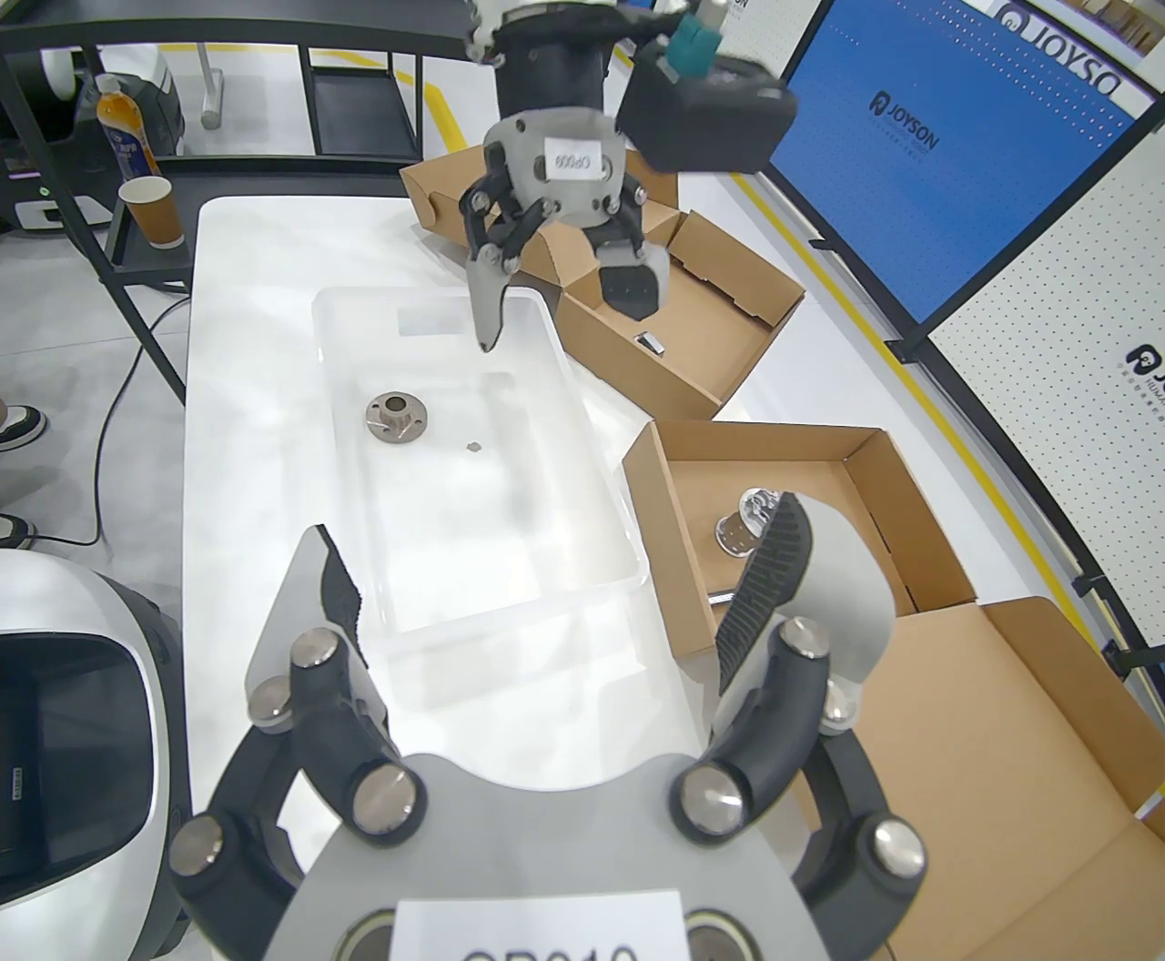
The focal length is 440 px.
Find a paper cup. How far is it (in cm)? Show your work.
Position in the image: (146, 213)
Edge pixels: (142, 179), (162, 249)
Size in pixels = √((162 - 142)² + (249 - 179)²) = 73 px
True size ≈ 11.5 cm
Distance from the camera = focal length · true size / size in pixels = 440 · 11.5 / 73 = 69.3 cm
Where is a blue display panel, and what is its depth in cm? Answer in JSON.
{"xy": [955, 136], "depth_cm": 126.9}
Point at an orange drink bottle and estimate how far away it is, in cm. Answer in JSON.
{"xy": [122, 136], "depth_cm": 65.2}
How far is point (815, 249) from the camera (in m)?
1.762
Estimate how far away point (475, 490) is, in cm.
39.0
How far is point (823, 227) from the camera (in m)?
1.741
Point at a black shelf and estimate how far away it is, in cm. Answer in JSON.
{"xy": [127, 257], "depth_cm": 67.2}
